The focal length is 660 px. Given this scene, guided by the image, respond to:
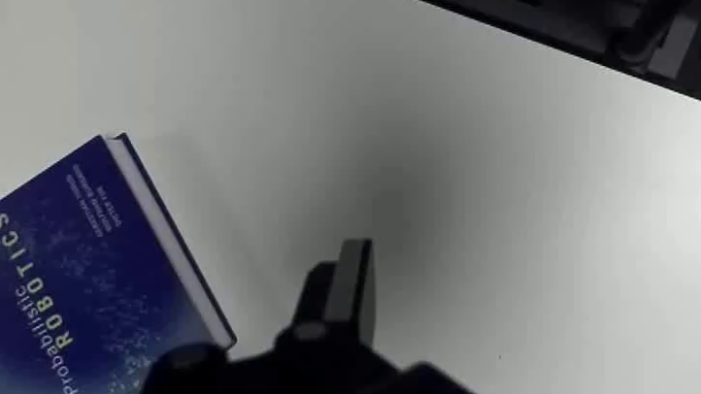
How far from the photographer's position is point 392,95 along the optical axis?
547mm

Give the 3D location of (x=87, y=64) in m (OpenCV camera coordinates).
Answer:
(-0.232, -0.119, 0.623)

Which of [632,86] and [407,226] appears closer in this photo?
[632,86]

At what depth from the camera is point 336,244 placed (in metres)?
0.564

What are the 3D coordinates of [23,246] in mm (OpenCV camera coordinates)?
(-277, 43, 605)

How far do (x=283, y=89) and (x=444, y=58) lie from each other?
140 mm

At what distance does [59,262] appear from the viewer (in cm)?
59.6

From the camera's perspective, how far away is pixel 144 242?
0.574 m

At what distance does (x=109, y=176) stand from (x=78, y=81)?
107 mm

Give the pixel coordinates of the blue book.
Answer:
[56, 306]

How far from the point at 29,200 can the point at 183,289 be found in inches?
6.21

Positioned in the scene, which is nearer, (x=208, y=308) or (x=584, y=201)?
(x=584, y=201)

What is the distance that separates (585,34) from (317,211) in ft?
2.794

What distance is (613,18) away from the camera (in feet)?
3.896

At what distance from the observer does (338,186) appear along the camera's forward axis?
0.562 meters

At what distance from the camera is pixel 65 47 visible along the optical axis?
62.9 cm

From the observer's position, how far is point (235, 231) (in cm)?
58.8
